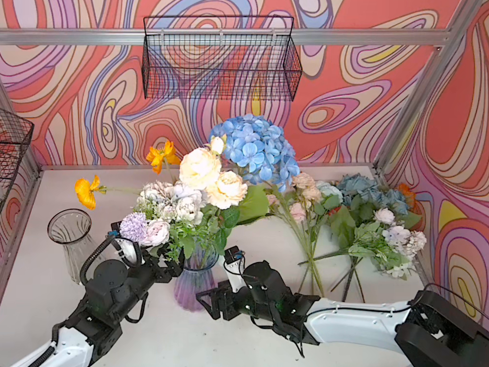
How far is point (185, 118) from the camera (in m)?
1.148
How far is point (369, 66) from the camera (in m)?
1.024
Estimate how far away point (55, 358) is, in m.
0.527
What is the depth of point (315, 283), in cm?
95.3
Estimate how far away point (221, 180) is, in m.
0.651
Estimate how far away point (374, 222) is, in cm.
96.2
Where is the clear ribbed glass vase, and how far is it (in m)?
(71, 227), 0.852 m
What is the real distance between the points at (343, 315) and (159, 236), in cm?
33.2
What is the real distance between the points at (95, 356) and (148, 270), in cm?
17.5
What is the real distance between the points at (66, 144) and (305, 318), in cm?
92.9
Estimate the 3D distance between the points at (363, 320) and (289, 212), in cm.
57.2
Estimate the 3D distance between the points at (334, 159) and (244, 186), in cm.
75.4
